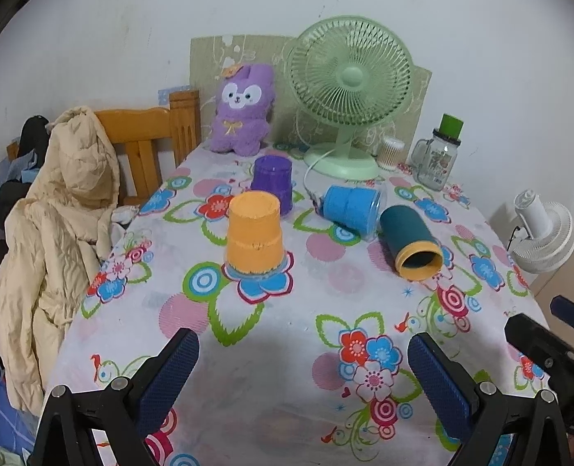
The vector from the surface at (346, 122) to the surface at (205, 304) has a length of 37.6 cm.
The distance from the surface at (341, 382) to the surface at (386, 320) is 9.2 cm.
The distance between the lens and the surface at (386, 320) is 25.1 cm.
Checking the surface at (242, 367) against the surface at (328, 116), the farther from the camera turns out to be the surface at (328, 116).
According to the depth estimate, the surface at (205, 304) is 25.1 cm from the camera.
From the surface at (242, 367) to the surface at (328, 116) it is 40.9 cm.
